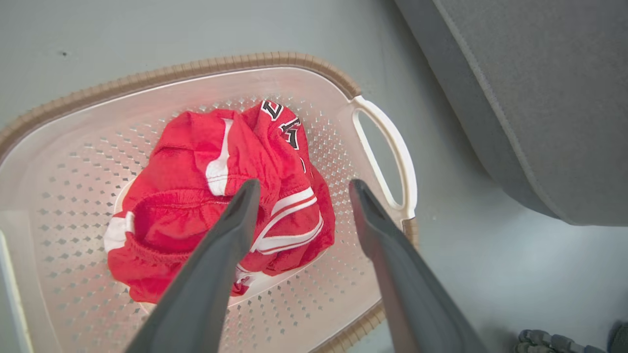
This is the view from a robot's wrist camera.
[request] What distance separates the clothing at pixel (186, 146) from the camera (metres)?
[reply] ~0.214 metres.
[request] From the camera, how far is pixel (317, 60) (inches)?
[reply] ~8.1 inches.
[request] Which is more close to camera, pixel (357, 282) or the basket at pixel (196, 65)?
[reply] The basket at pixel (196, 65).
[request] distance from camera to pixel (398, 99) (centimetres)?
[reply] ~41.3 centimetres.
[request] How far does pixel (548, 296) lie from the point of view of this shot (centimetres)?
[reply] ~39.9 centimetres.
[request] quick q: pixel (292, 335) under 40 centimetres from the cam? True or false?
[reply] True.
